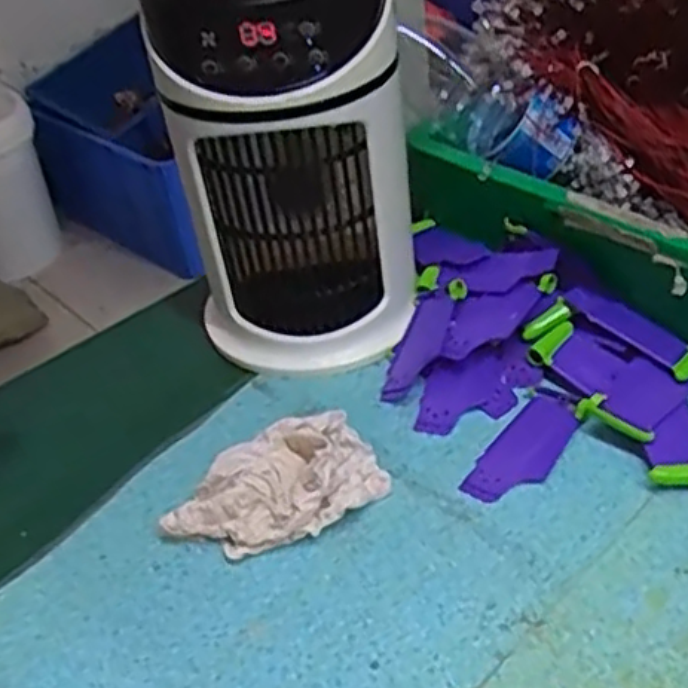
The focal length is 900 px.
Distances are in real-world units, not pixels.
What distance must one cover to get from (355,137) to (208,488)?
0.664 ft

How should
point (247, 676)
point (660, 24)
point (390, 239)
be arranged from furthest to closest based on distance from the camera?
point (660, 24) > point (390, 239) > point (247, 676)

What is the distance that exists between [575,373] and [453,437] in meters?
0.083

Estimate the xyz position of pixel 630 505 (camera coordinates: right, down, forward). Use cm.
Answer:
(14.6, 8.2, 44.6)

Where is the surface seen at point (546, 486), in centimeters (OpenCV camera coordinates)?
(10.6, 7.5, 46.4)

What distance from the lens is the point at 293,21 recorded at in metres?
0.443

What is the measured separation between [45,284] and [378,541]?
72.81 inches

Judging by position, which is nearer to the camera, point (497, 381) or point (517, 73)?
point (497, 381)

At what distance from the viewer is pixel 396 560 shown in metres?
0.437

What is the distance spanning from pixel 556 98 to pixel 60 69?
184.9 centimetres

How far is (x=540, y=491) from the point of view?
0.462 meters

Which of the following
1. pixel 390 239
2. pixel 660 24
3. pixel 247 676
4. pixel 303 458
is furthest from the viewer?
pixel 660 24

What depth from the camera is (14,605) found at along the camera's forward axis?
448 millimetres

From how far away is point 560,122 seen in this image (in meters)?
0.587

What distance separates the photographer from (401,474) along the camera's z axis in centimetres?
48.4

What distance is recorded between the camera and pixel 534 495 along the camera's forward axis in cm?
46.1

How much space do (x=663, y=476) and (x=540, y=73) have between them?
279 millimetres

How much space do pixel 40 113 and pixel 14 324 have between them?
20.93 inches

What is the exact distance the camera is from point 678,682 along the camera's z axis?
0.367 metres

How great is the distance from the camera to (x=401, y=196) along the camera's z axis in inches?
21.84

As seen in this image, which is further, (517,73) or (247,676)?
(517,73)

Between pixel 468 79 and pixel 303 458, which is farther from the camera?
pixel 468 79

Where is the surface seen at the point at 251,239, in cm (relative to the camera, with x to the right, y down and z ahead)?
(-5.3, -6.0, 52.4)
